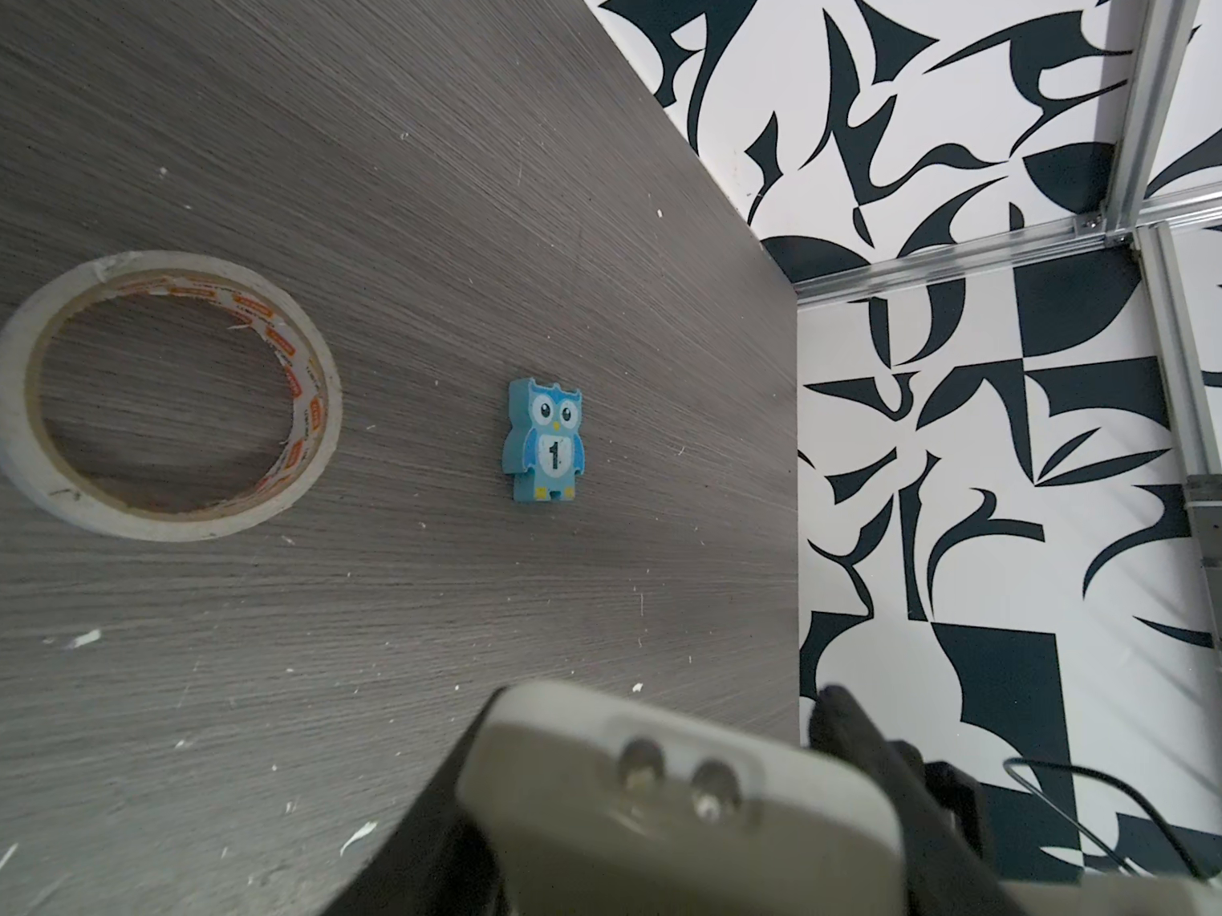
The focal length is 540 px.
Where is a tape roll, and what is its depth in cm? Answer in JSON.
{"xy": [140, 272], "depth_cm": 17.3}
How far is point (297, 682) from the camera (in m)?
0.222
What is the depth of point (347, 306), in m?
0.253
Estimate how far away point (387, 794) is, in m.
0.250
